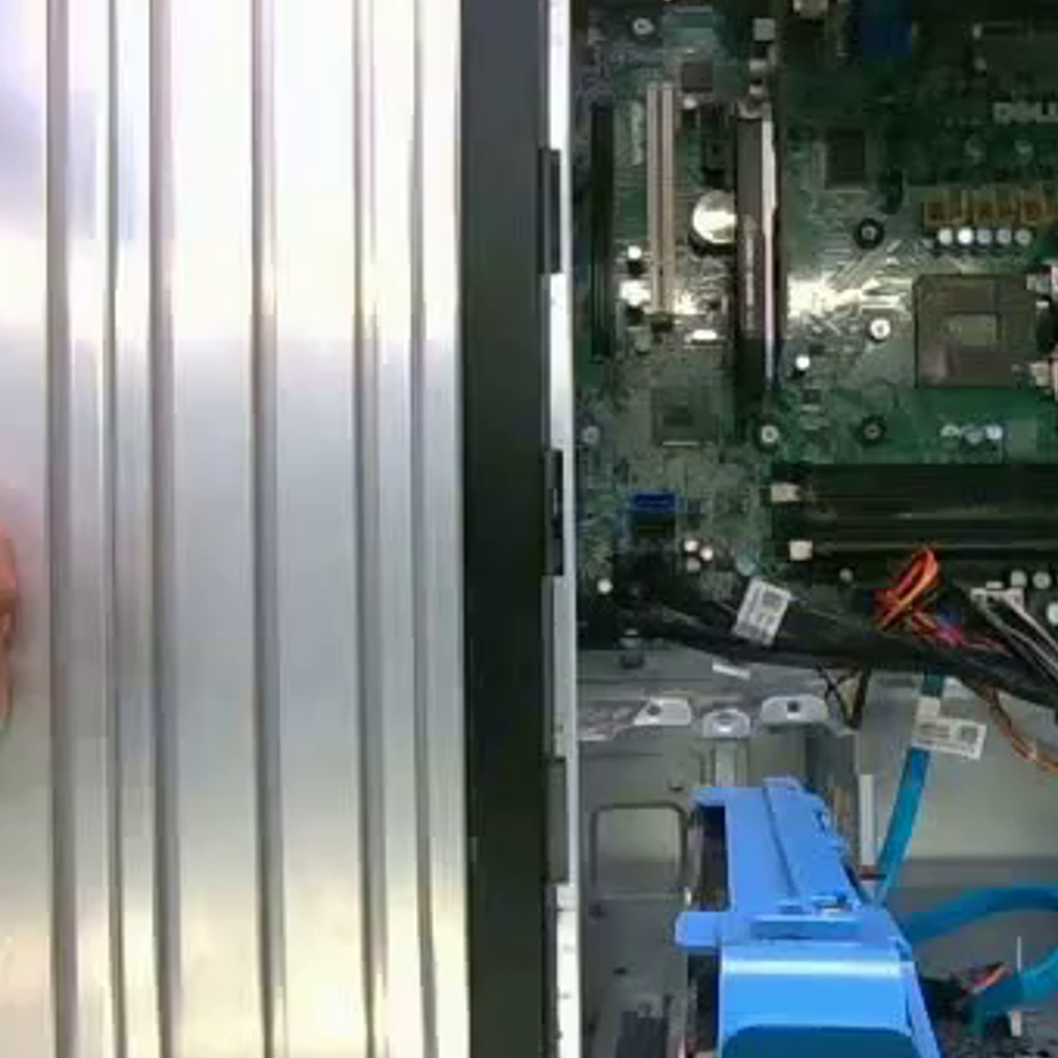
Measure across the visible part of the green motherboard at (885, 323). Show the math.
Physical size: about 20.3 cm
Opposite edges: (871, 590), (900, 55)
Size in pixels = sqrt((900 - 871)^2 + (590 - 55)^2) = 536 px
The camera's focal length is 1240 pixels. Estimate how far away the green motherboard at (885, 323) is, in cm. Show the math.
Depth = focal length * physical size / size in pixels = 1240 * 20.3 / 536 = 47.0 cm
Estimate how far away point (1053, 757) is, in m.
0.473
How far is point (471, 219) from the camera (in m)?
0.302
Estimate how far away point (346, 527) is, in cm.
47.6
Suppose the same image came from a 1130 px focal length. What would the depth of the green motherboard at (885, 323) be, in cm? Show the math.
Depth = focal length * physical size / size in pixels = 1130 * 20.3 / 536 = 42.8 cm
